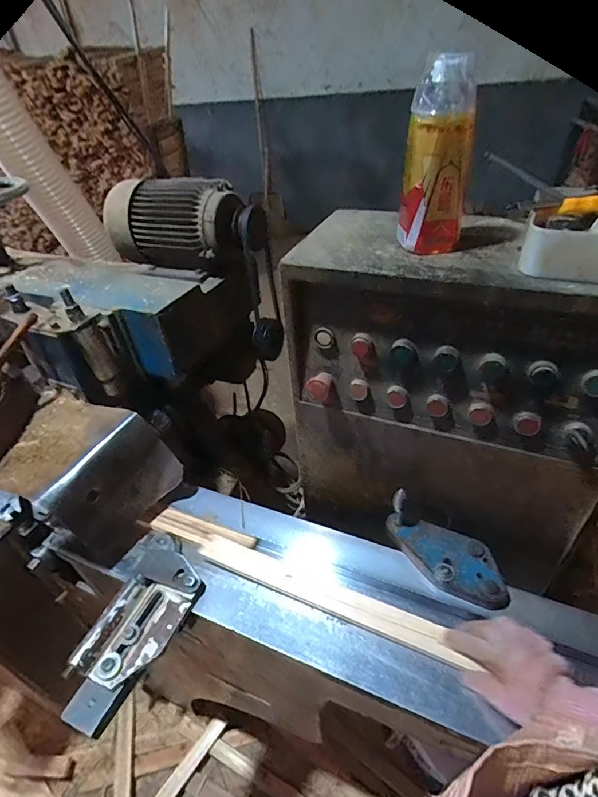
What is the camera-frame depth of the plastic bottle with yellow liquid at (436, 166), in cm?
49.7
